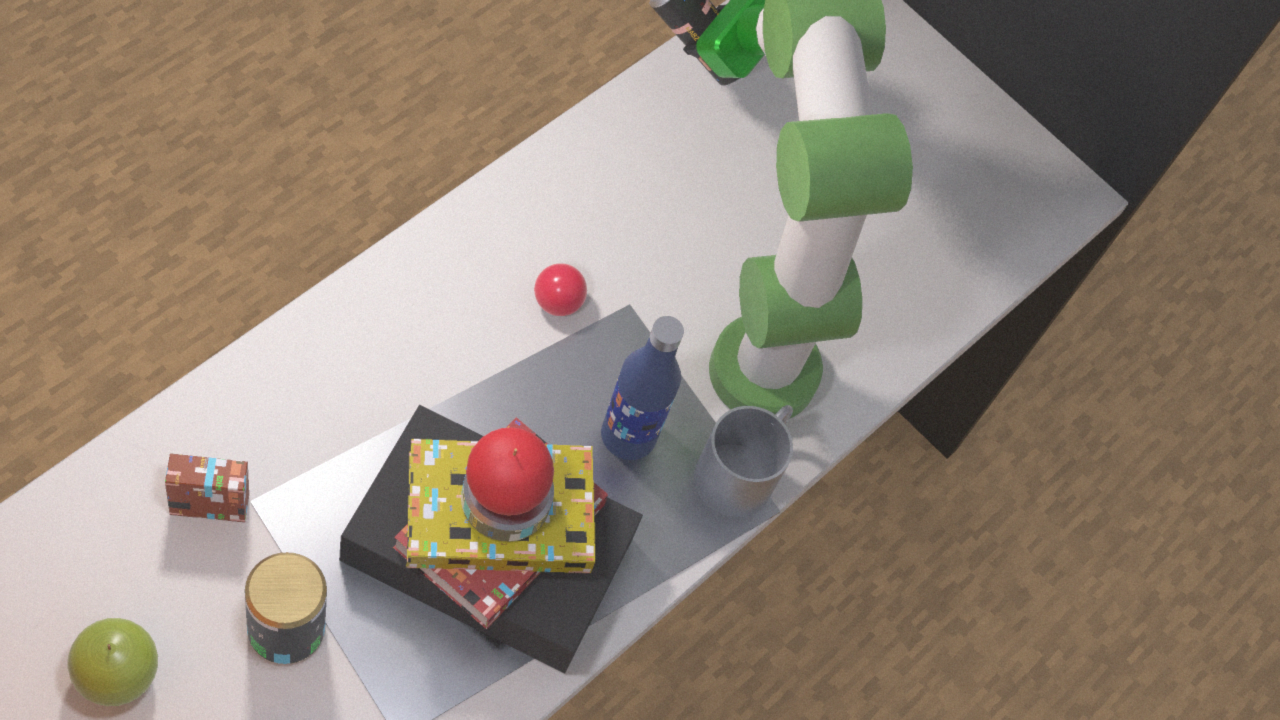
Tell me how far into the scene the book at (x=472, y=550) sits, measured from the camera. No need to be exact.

The book at (x=472, y=550) sits about 1.7m away.

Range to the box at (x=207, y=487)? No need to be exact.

1.8m from the camera.

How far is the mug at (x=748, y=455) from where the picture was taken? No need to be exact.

The camera is 2.0m from the mug at (x=748, y=455).

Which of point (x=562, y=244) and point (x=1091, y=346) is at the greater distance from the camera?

That would be point (x=1091, y=346).

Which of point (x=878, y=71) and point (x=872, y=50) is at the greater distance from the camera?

It's point (x=878, y=71).

